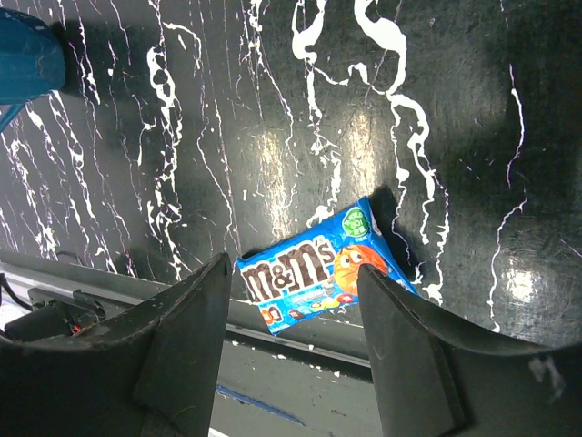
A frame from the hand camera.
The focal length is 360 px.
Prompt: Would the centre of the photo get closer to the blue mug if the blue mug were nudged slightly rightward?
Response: Yes

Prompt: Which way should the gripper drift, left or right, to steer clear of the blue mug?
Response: Right

